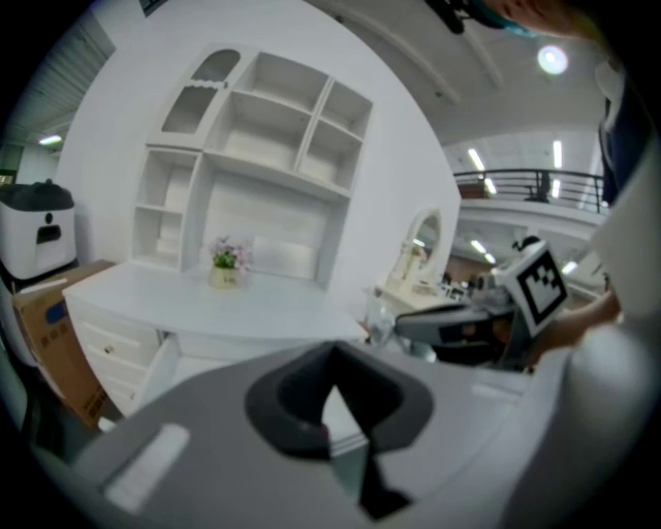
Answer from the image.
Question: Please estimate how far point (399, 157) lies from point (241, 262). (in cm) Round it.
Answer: 133

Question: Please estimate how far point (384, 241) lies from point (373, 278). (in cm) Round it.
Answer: 31

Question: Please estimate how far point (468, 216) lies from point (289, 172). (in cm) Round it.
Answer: 441

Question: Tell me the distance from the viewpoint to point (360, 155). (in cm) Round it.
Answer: 68

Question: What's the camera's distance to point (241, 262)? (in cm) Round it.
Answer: 50

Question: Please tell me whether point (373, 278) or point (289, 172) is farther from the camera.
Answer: point (373, 278)

